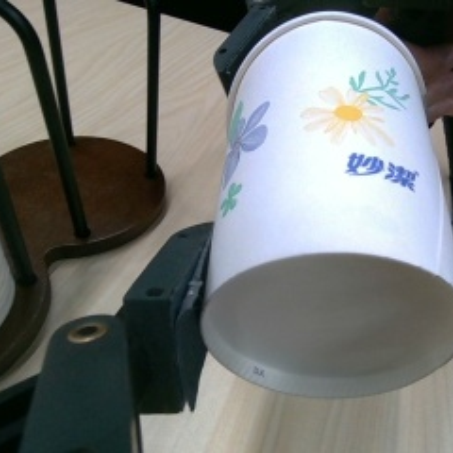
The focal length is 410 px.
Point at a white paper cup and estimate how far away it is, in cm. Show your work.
Pixel: (336, 310)
Opposite edges: (219, 204), (444, 204)
Apparent span = 444 - 219 = 225 px
Real span ≈ 4.2 cm
Depth = focal length * real span / apparent span = 410 * 4.2 / 225 = 7.7 cm
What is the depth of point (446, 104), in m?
0.216
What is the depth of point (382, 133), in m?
0.077
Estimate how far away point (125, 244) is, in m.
0.238
